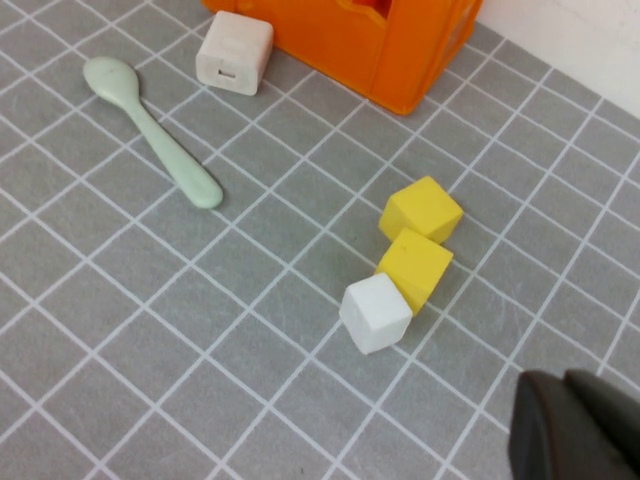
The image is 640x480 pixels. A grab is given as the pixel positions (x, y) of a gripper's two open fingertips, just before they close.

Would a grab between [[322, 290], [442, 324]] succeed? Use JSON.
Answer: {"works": true}

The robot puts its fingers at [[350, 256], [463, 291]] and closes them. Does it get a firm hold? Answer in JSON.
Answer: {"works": true}

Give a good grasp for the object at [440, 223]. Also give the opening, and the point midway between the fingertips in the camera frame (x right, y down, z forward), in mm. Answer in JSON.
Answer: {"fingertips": [[363, 258], [450, 296]], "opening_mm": 62, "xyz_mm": [58, 16, 399]}

